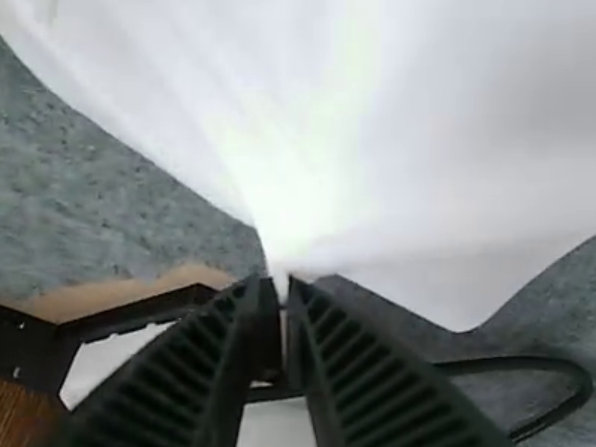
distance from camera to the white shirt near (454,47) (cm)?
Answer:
That's 11.6 centimeters.
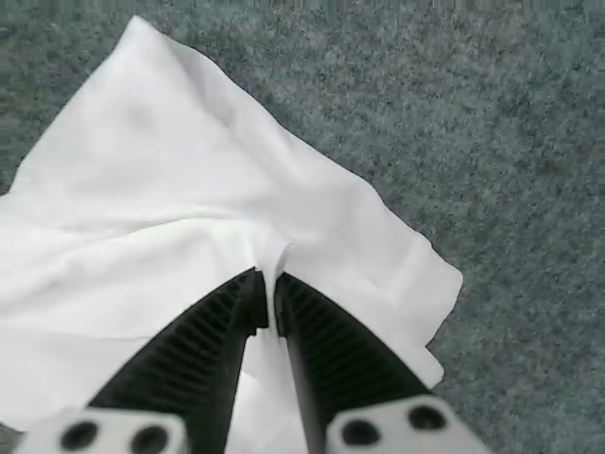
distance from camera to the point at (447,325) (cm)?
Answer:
That's 20.6 centimeters.
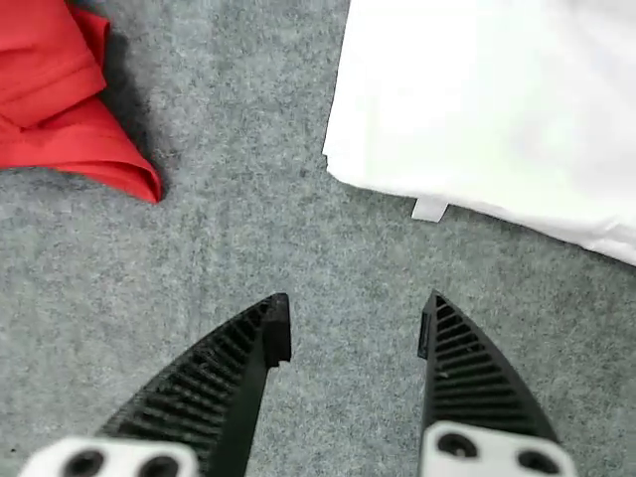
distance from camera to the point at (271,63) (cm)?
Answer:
That's 22.8 centimeters.
